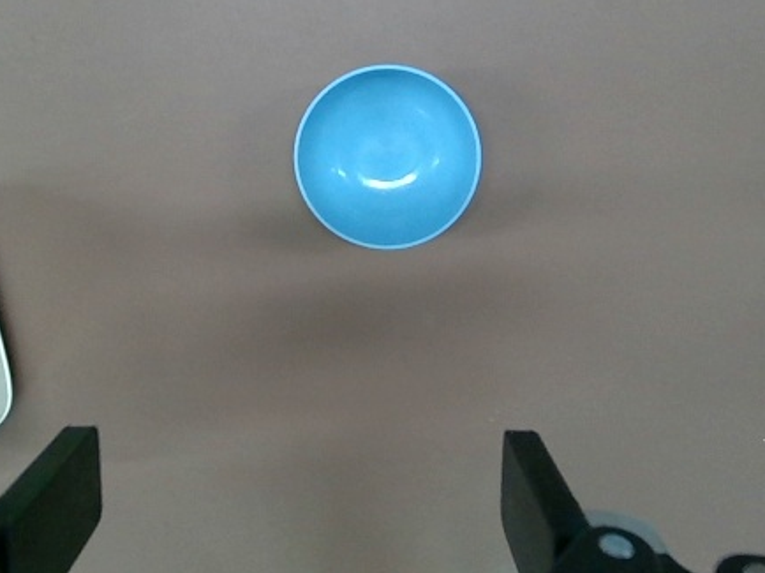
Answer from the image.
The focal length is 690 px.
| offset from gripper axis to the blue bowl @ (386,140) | right by 1.6 inches; up by 2.6 inches |
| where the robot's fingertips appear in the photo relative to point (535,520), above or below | above |
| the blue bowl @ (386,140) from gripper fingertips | 14.9 inches |
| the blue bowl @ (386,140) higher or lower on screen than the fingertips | higher |
